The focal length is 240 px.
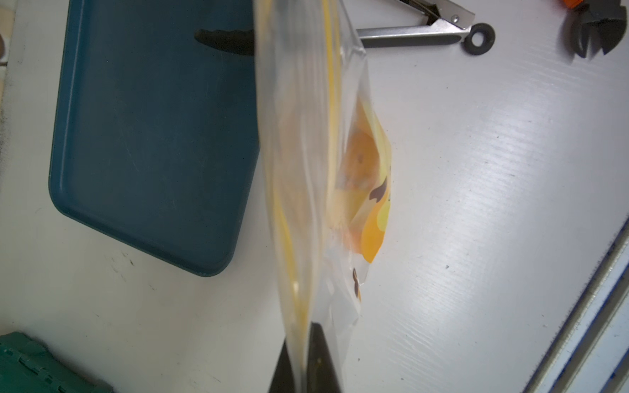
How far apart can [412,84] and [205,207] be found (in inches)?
9.37

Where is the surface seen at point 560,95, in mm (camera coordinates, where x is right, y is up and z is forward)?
(196, 76, 199)

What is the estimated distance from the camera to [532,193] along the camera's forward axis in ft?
0.678

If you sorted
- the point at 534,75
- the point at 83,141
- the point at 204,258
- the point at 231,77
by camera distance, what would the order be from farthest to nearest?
1. the point at 83,141
2. the point at 204,258
3. the point at 231,77
4. the point at 534,75

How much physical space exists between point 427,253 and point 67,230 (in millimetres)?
446

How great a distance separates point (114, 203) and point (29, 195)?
0.157 metres

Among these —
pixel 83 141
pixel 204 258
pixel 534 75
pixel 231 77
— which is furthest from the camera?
pixel 83 141

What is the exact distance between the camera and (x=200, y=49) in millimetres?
250

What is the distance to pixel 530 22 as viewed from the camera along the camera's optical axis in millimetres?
200

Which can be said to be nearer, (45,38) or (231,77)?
(231,77)

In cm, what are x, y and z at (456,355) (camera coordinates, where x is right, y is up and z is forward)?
(13.2, -13.9, 22.5)

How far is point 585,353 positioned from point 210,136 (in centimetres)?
38.9

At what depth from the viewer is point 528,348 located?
0.702 feet

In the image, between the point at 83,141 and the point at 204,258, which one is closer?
the point at 204,258

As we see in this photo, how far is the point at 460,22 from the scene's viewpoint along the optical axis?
19.7 cm

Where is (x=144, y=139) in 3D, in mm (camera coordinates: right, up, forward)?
(-198, 62, 270)

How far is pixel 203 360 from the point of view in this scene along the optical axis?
27.9cm

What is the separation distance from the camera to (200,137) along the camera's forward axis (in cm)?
25.6

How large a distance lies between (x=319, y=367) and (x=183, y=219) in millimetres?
251

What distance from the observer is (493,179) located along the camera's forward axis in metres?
0.211

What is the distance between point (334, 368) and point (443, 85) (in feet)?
0.742

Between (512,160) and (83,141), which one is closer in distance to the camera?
(512,160)

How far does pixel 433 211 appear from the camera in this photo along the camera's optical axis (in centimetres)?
22.2
